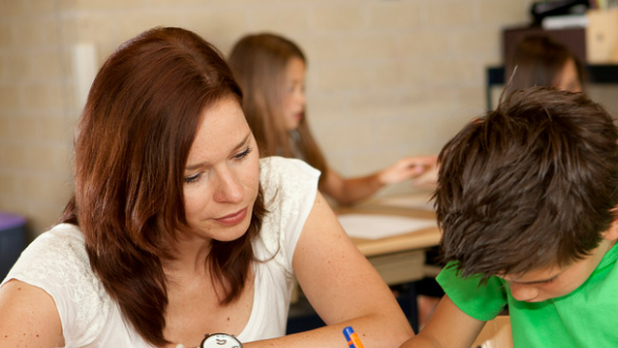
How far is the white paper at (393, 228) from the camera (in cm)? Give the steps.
Endpoints: (339, 222), (436, 226)
Actual size ≈ 30.6 cm
Size in the image = √((436 − 339)² + (226 − 222)²) = 97 px
Focal length ≈ 850 px
Depth = focal length × actual size / size in the image = 850 × 30.6 / 97 = 268.1 cm
